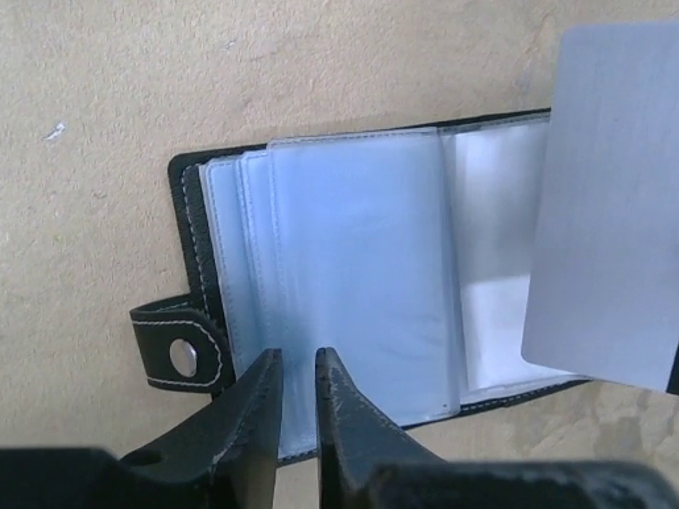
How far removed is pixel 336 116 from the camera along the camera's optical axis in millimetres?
165

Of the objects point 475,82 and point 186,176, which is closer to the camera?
point 186,176

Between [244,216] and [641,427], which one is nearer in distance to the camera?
[244,216]

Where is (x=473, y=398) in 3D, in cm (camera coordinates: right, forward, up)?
(4.8, 18.2, -5.2)

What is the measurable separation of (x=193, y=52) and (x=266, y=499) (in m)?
0.123

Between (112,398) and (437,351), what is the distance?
0.343ft

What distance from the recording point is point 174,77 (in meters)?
0.150

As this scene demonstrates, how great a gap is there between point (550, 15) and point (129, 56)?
0.465ft

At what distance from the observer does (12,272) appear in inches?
5.56

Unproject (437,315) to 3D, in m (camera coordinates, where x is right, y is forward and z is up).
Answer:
(0.032, 0.171, -0.021)

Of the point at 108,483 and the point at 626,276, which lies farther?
the point at 626,276

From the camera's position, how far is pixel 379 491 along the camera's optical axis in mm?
37

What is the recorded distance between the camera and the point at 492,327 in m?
0.177

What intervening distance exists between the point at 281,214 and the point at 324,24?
0.201 ft

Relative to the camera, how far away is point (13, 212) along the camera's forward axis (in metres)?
0.140

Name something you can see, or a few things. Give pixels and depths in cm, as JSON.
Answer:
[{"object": "card holder", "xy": [332, 281], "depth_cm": 15.9}, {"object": "pale grey credit card", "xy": [632, 205], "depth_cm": 12.0}]

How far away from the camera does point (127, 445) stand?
15.5 cm

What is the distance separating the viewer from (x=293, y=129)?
0.161m
